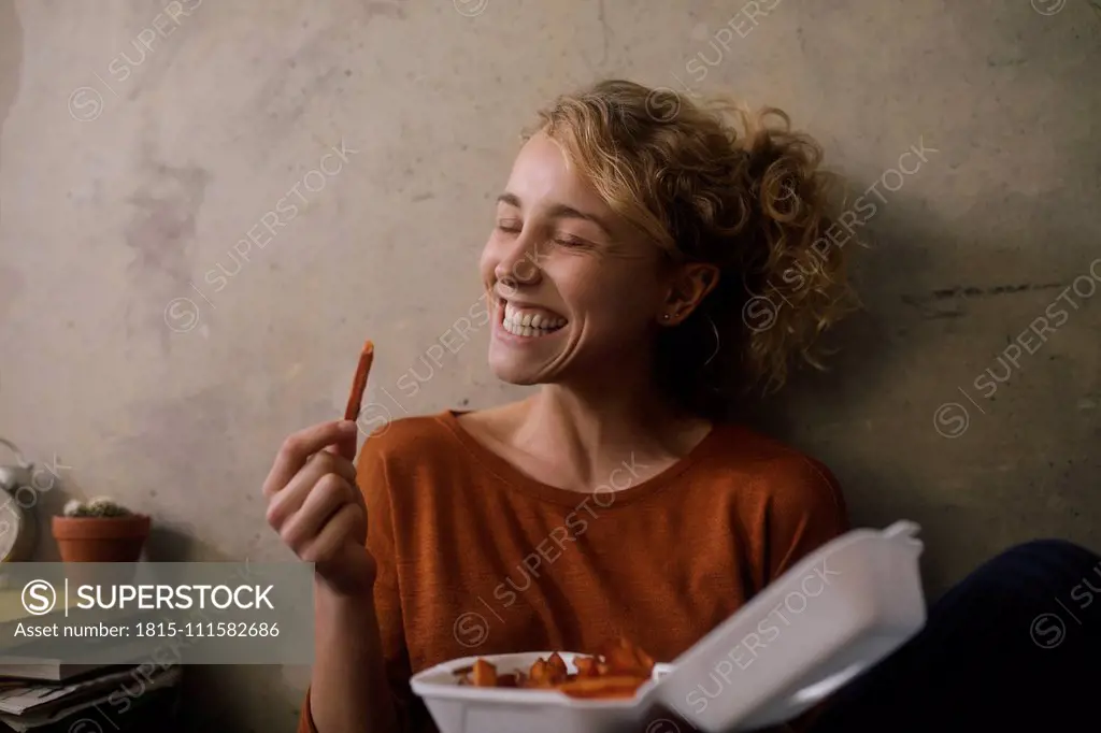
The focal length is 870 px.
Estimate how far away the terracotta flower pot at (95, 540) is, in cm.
114.5
